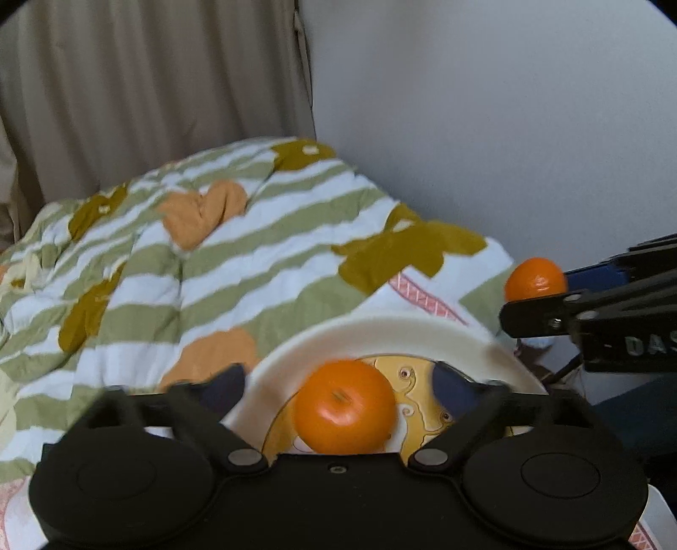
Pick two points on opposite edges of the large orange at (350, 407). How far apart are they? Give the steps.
Real span ~ 5.5 cm
Edge pixels: (294, 407), (396, 407)
Apparent span = 396 - 294 = 102 px
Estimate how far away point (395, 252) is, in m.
0.441
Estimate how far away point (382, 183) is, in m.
0.941
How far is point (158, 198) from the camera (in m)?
0.696
